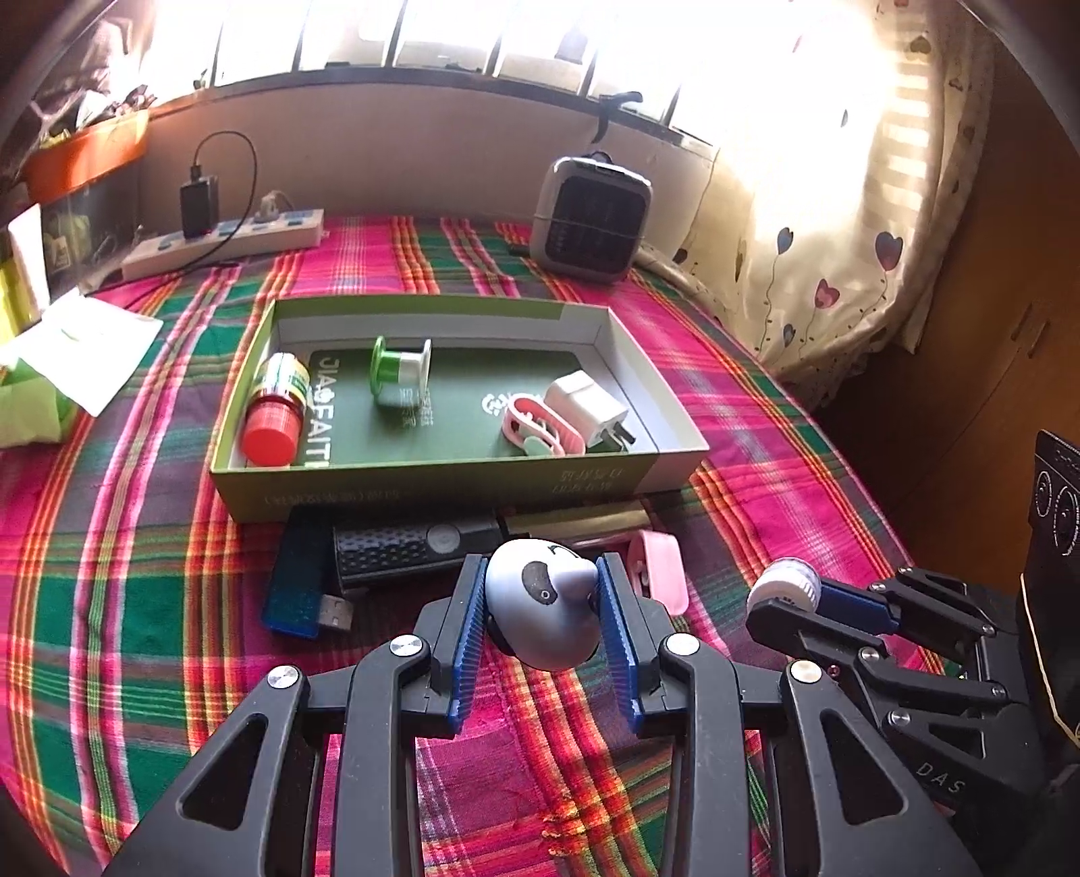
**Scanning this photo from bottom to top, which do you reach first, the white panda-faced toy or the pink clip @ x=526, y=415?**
the white panda-faced toy

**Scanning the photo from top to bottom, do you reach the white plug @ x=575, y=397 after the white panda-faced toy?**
no

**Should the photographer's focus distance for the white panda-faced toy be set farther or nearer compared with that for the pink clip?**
nearer

